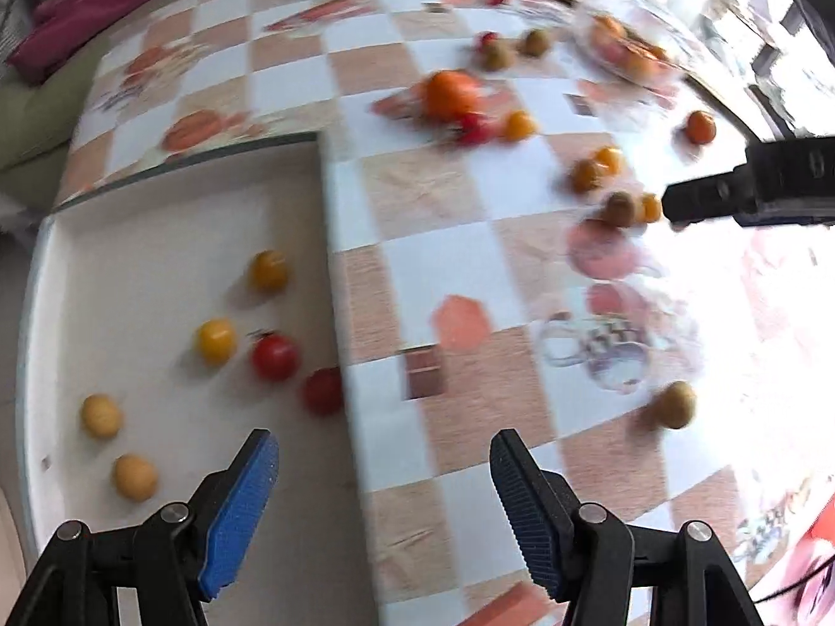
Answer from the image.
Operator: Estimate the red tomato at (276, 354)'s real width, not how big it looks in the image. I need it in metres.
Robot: approx. 0.023 metres
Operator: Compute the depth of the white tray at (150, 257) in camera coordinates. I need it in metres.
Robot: approx. 0.211 metres
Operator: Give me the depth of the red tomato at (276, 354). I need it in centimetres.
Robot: approx. 17.4 centimetres
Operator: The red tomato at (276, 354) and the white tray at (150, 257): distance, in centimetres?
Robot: approx. 11.9 centimetres
